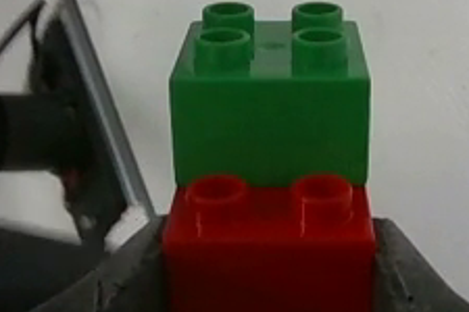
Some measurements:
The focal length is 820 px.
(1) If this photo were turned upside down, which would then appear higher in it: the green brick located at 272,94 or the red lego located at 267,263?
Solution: the red lego
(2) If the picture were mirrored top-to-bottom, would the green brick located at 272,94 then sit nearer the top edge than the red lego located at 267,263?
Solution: no
